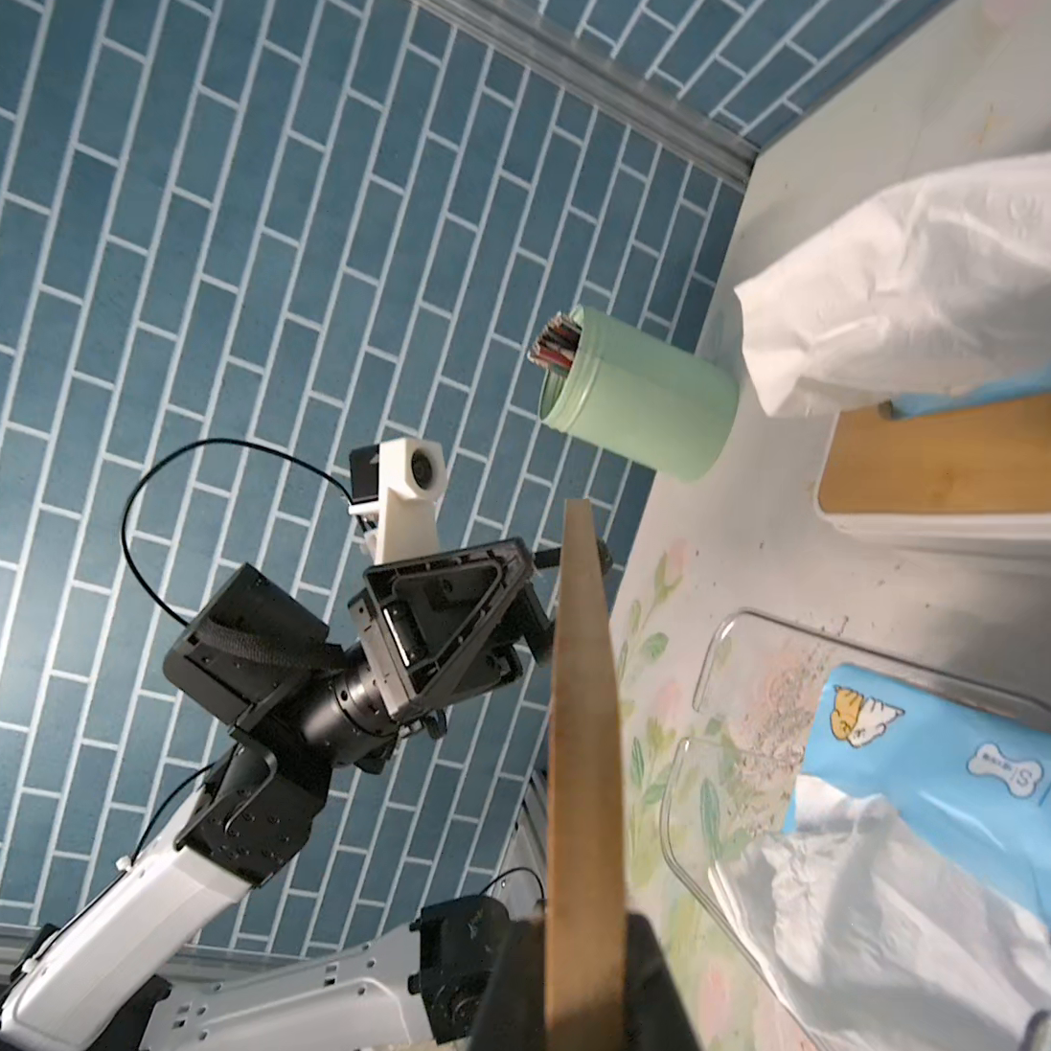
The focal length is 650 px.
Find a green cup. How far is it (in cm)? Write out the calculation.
Position in the image: (641, 399)
Endpoints: (572, 368), (728, 432)
Apparent span = √((728 − 572)² + (432 − 368)²) = 169 px
Actual span ≈ 15.3 cm
Depth = focal length × actual span / apparent span = 650 × 15.3 / 169 = 58.8 cm
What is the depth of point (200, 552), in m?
0.67
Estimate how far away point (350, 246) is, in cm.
66.3
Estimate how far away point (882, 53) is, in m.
0.54
